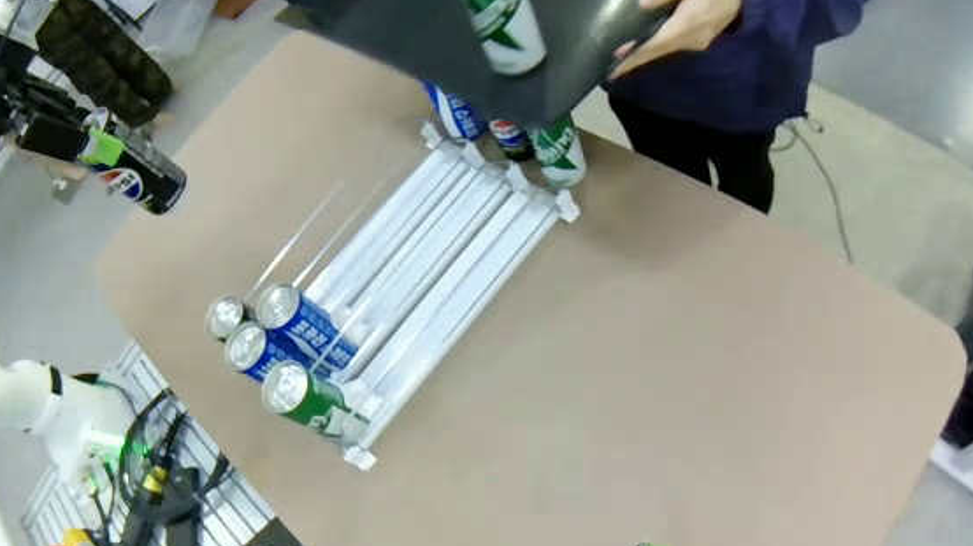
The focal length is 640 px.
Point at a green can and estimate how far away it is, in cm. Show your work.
Pixel: (297, 394)
Edges: (303, 423), (322, 380)
Size in the image = sqrt((322 - 303)^2 + (423 - 380)^2) = 47 px
Real size ≈ 4.6 cm
Distance from the camera = focal length * real size / size in the image = 640 * 4.6 / 47 = 62.6 cm
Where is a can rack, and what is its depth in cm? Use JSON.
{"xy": [429, 258], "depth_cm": 75.2}
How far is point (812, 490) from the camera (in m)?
0.536
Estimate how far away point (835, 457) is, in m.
0.538
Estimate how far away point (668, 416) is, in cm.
60.6
